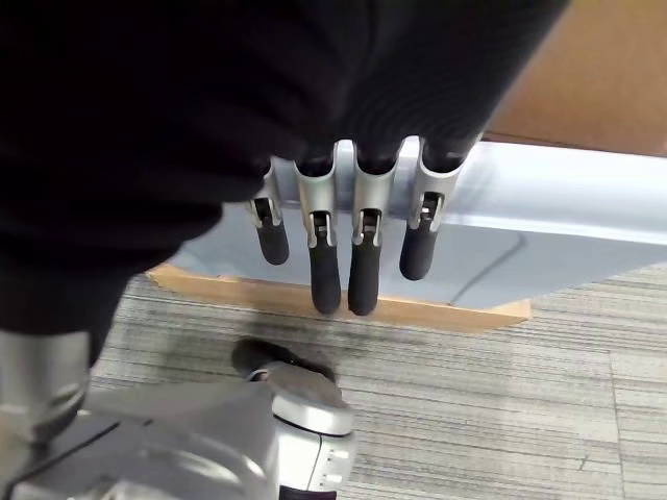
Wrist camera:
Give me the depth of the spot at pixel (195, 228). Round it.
I'd estimate 3in.

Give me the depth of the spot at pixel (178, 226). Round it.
I'd estimate 3in.

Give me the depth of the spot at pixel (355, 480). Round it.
I'd estimate 21in.

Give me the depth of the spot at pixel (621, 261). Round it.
I'd estimate 8in.

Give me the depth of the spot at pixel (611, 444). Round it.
I'd estimate 22in.

